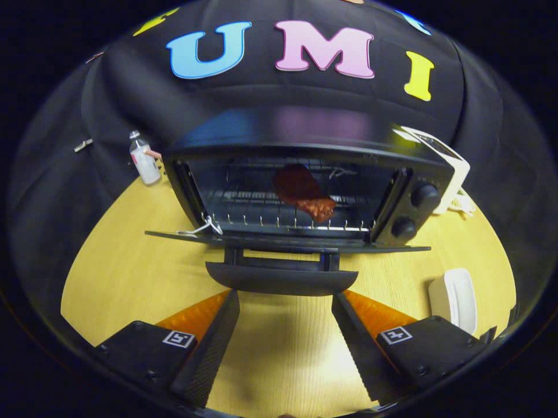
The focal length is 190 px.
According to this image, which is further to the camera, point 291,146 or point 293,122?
point 293,122

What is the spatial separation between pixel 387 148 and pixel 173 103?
0.723 metres

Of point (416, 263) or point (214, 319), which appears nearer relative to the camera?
point (214, 319)

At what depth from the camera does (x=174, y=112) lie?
0.541 metres

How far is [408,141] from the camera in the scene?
0.583ft

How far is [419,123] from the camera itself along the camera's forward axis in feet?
1.885

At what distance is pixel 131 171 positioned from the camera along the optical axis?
0.665 m

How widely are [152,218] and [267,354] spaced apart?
36.0cm

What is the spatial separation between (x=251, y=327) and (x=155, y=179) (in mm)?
477

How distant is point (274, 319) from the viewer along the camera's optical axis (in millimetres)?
192

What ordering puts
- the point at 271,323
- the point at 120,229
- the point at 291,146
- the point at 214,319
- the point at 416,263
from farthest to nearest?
the point at 120,229 > the point at 416,263 > the point at 271,323 > the point at 291,146 > the point at 214,319

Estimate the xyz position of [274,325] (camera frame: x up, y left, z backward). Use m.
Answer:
(-0.158, 0.007, -0.185)

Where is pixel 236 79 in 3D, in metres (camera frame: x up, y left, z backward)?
(0.515, 0.147, -0.497)

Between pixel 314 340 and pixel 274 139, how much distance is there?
0.818ft

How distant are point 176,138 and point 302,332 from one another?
0.781m

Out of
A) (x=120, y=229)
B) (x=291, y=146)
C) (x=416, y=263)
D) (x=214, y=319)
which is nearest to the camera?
(x=214, y=319)

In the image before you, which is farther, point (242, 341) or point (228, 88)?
point (228, 88)

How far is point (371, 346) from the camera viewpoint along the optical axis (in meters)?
0.058

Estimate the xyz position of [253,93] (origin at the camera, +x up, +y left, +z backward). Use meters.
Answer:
(0.464, 0.091, -0.541)

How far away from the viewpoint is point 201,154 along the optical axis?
0.544 feet

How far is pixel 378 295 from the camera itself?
0.671 feet

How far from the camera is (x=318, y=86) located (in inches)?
20.55

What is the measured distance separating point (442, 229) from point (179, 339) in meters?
0.449
